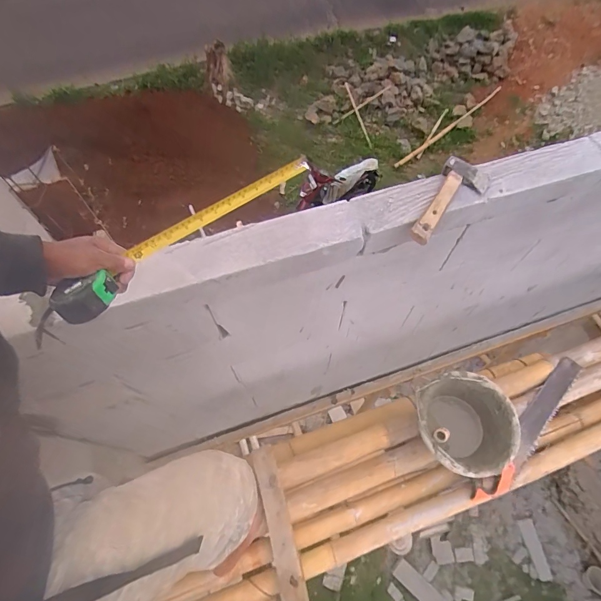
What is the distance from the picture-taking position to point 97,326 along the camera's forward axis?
68.9 centimetres

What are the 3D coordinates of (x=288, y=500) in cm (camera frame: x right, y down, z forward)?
(-3.2, 53.0, 100.8)

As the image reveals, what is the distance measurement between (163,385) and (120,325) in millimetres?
392

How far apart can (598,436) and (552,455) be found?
0.157 m

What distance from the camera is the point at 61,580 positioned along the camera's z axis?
370 millimetres

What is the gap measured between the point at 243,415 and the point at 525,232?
1.138 m

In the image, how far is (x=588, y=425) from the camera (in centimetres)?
114.4

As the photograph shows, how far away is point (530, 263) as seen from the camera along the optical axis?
1227 millimetres

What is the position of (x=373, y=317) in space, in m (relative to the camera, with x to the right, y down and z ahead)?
(0.223, 0.050, 1.156)

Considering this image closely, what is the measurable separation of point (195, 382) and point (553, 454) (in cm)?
103.6

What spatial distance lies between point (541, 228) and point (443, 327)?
598 mm

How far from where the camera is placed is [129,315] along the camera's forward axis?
696mm

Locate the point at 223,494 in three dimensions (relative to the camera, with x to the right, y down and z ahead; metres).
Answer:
(-0.127, 0.323, 0.632)

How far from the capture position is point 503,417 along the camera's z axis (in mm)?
965

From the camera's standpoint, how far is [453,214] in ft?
2.554

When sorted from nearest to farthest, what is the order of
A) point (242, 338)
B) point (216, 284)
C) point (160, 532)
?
1. point (160, 532)
2. point (216, 284)
3. point (242, 338)

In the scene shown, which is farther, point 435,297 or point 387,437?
point 435,297

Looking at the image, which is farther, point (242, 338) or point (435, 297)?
point (435, 297)

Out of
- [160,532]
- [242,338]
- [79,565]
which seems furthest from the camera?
[242,338]

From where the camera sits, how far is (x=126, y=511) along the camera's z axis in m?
0.477

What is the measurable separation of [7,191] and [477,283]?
185.0 cm

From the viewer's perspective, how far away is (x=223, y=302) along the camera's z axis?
0.784m
